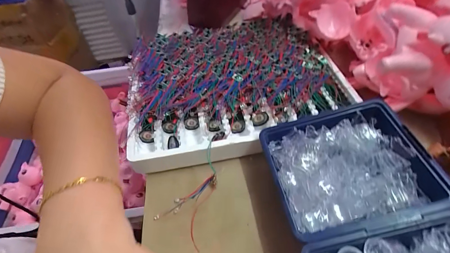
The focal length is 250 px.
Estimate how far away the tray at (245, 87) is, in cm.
42.3
